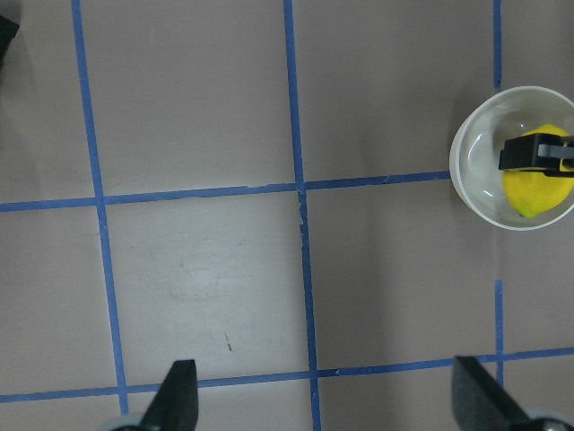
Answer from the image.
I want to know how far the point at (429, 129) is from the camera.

19.5 inches.

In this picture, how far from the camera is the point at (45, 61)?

18.6 inches.

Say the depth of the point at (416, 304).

20.5 inches.

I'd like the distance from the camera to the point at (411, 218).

20.0 inches.

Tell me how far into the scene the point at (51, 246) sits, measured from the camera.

19.6 inches.

